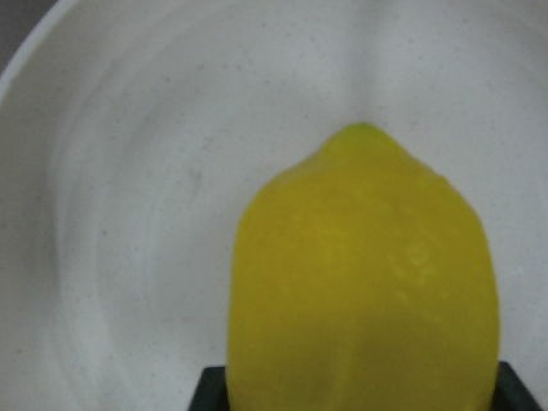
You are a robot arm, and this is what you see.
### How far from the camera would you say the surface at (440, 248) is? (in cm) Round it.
11

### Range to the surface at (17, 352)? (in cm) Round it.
16

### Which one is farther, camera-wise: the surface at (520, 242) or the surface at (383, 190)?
surface at (520, 242)

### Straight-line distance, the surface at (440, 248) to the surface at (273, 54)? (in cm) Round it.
7

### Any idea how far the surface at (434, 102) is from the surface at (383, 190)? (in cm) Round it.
5

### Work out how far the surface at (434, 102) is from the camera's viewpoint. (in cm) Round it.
16

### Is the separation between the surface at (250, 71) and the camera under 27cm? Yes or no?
Yes.

